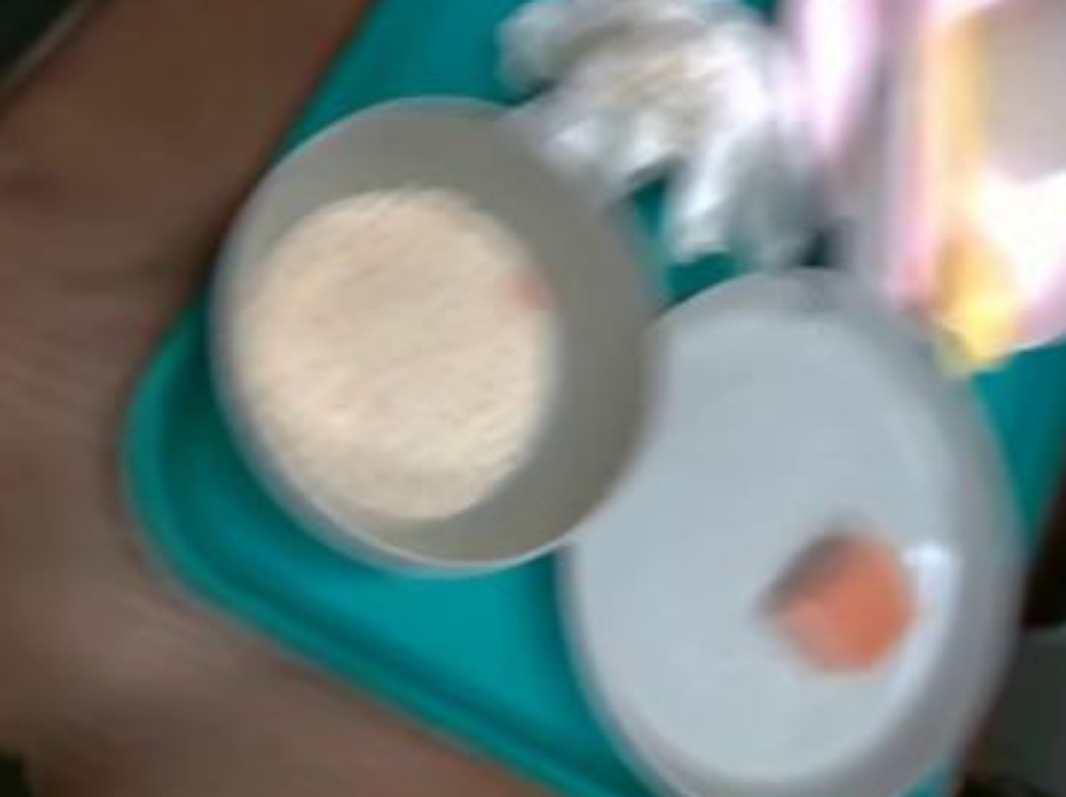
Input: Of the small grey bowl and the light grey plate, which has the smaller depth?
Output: the small grey bowl
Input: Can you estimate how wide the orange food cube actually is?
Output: 47 mm
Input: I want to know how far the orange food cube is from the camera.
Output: 315 mm
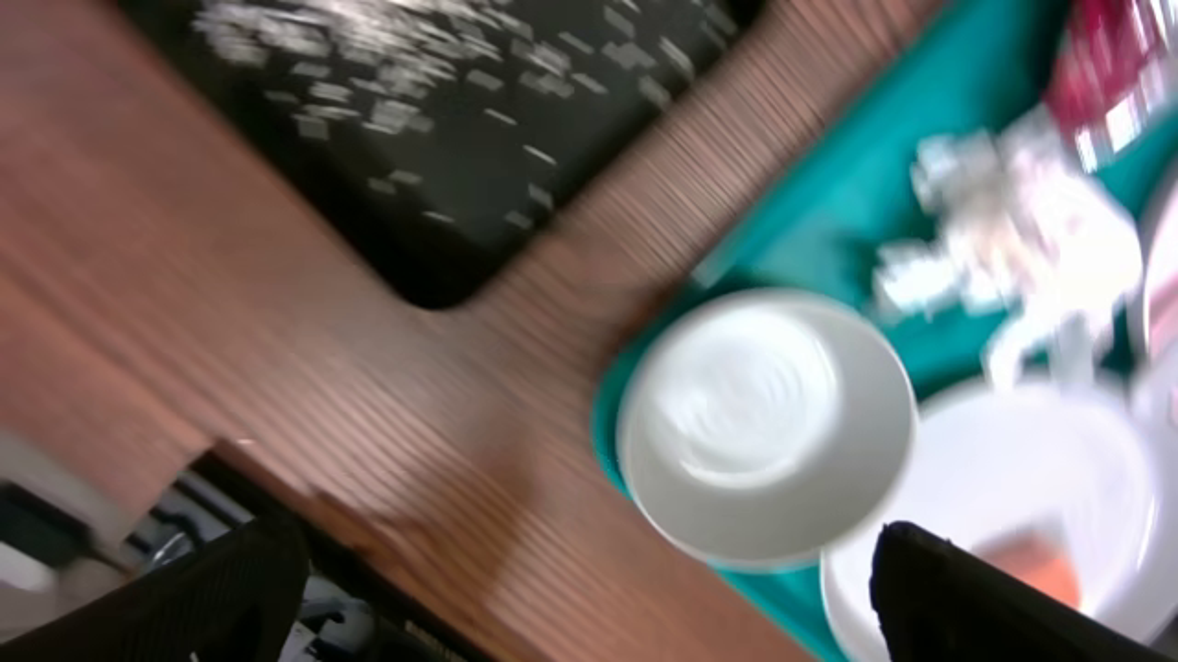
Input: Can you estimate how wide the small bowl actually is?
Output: 122 mm
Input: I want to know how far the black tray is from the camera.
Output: 257 mm
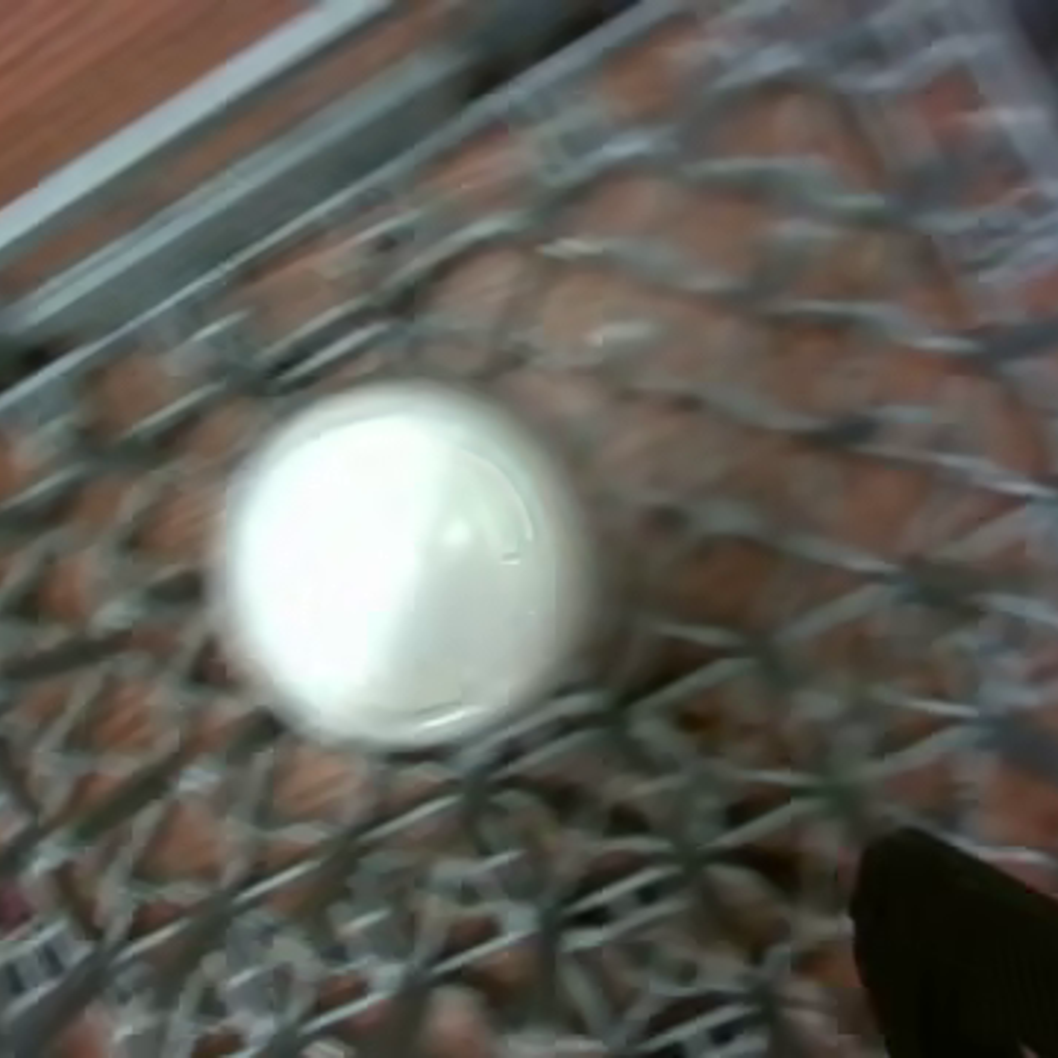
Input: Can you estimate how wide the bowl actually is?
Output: 102 mm
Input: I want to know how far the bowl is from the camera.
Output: 249 mm
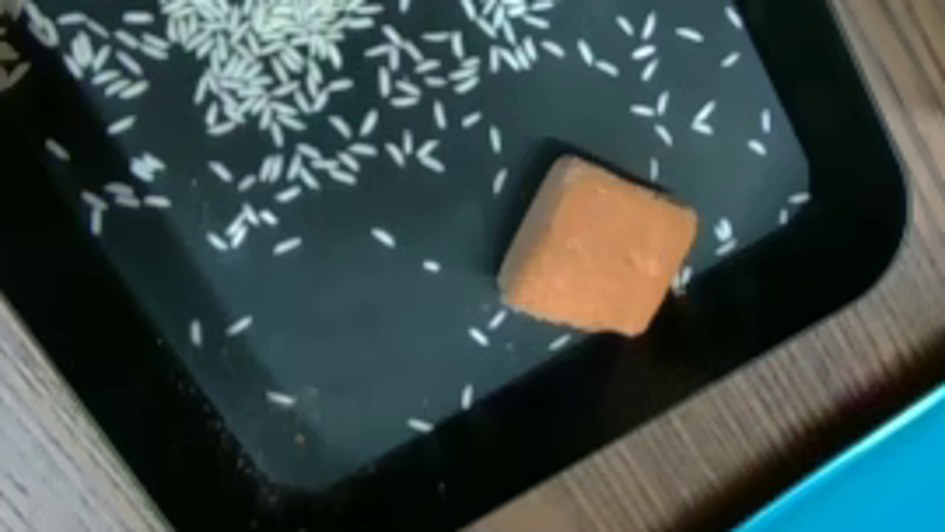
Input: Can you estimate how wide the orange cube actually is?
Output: 41 mm
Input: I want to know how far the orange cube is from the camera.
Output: 273 mm
